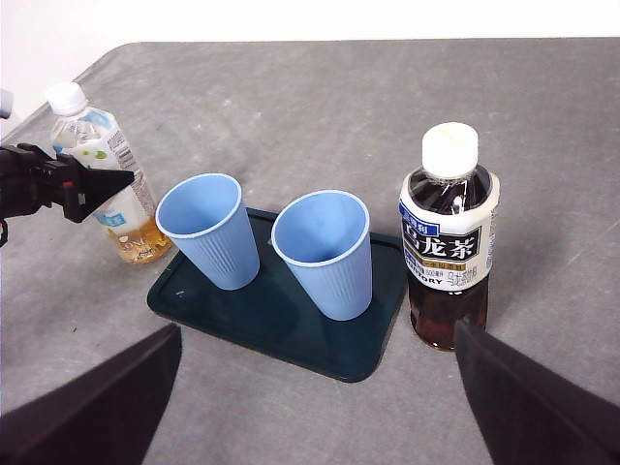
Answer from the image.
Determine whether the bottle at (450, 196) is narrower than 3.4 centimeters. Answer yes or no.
no
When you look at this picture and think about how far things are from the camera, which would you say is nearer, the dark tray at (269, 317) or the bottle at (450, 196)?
The bottle is nearer.
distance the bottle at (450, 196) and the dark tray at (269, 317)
They're about 24.1 centimeters apart.
